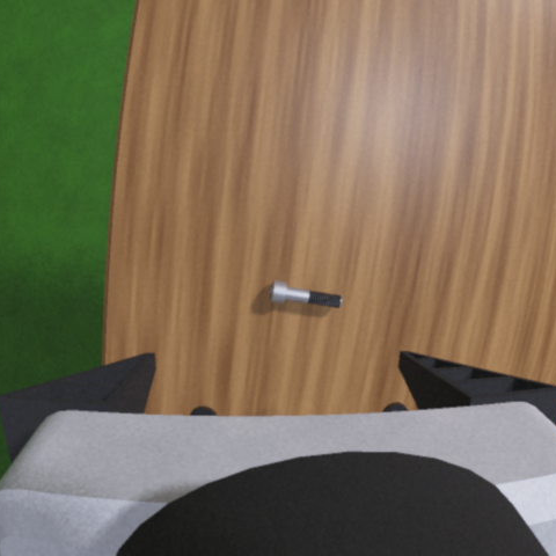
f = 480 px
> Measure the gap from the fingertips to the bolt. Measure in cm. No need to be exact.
4
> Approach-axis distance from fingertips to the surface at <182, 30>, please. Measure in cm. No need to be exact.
4
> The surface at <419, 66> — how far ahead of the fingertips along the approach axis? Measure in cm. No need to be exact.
4
